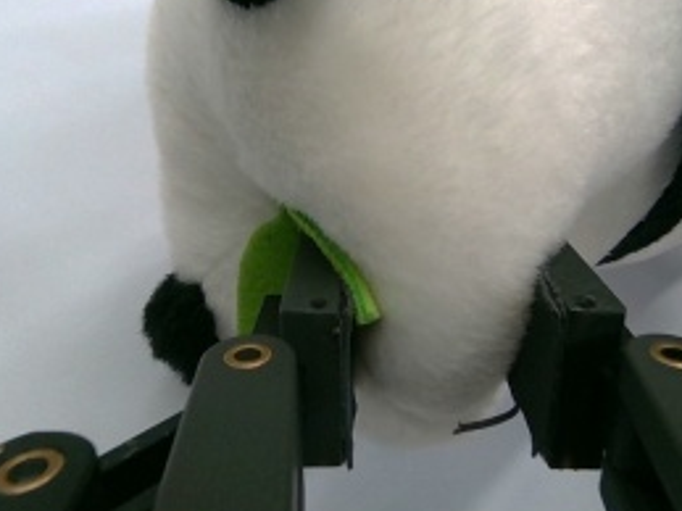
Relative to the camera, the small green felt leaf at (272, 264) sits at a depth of 0.104 meters.
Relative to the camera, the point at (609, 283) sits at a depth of 0.231 meters.
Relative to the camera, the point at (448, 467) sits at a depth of 0.167 meters.
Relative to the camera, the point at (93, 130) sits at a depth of 0.205 meters.
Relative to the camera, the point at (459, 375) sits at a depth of 0.089 meters.
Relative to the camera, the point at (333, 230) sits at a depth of 0.085 meters.
